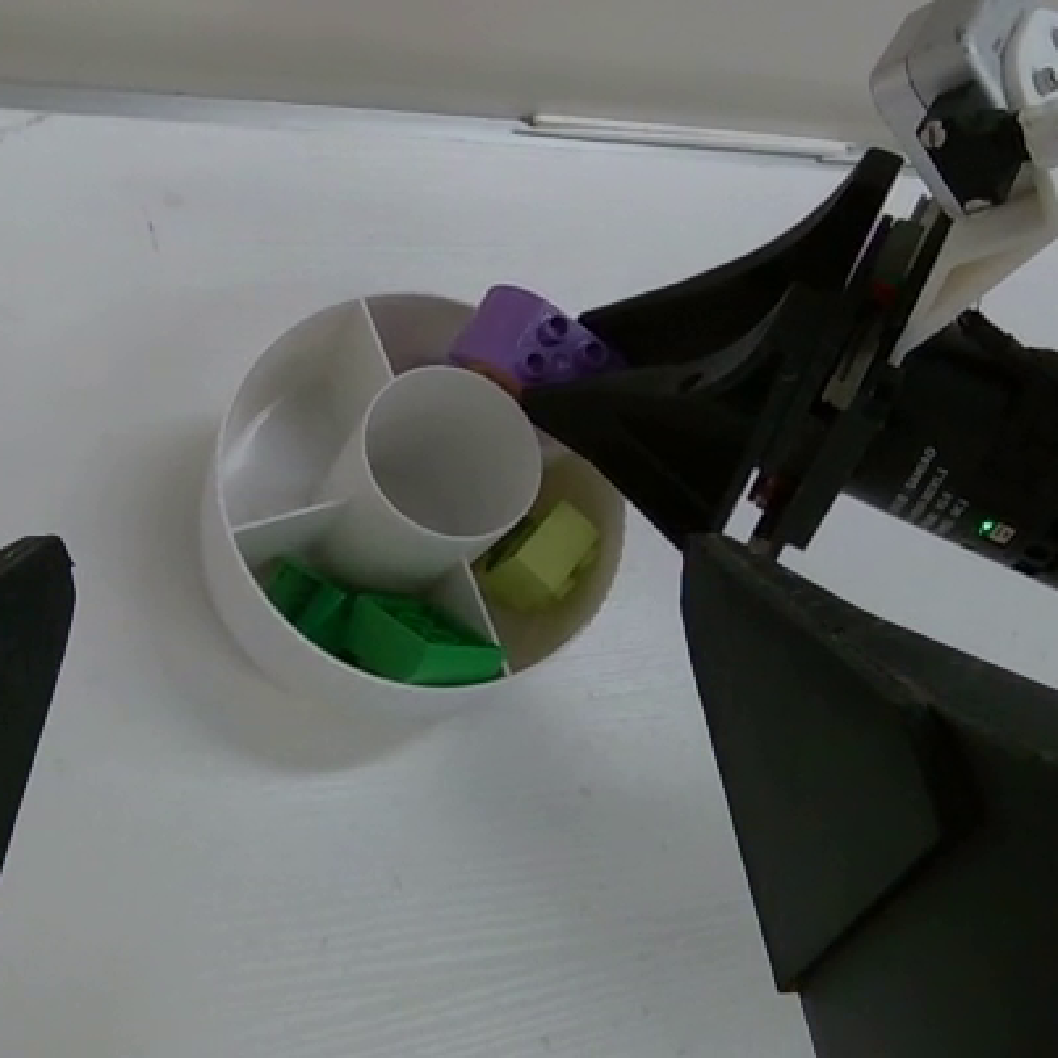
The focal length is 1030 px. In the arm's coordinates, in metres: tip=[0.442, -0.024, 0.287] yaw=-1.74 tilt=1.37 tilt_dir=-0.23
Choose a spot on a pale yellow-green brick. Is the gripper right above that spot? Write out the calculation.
Pale yellow-green brick: pixel (542, 555)
Going straight down, the gripper lands at: (187, 805)
Offset right in the image: about 0.111 m
Offset up in the image: about 0.080 m
Image right, in the arm's axes = (cos(yaw), sin(yaw)) = (cos(-1.74), sin(-1.74)) = (-0.168, -0.986)
Image up, in the arm's axes = (-sin(yaw), cos(yaw)) = (0.986, -0.168)
Move = offset right * image right + offset up * image up = 0.111 * (-0.168, -0.986) + 0.080 * (0.986, -0.168) = (0.060, -0.123) m
New position = tip + move = (0.442, -0.024) + (0.060, -0.123) = (0.502, -0.147) m
Distance to move = sqrt(0.060^2 + (-0.123)^2) = 0.137 m
Lined up (within 0.02 m)? 0.137 >= 0.02, so no
